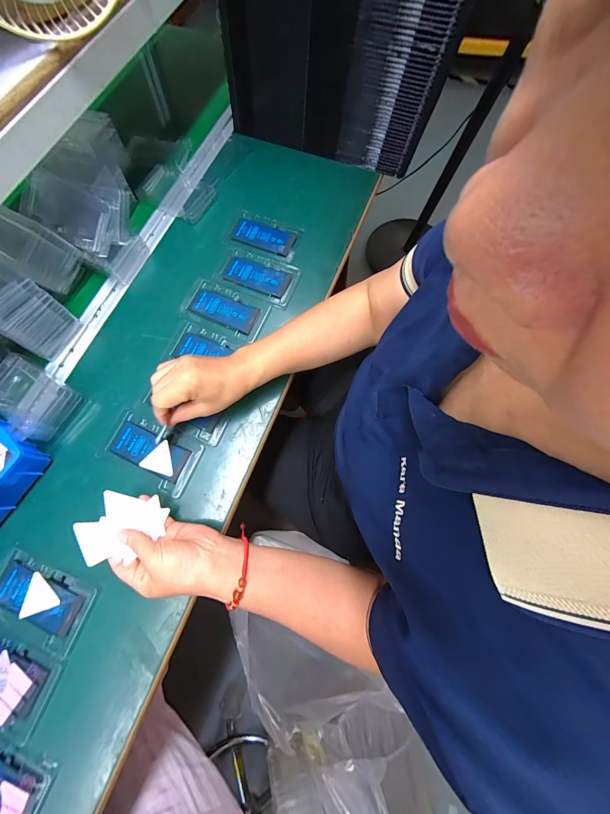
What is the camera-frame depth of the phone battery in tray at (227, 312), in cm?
47.2
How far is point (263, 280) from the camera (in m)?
0.49
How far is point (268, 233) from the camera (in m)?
0.51
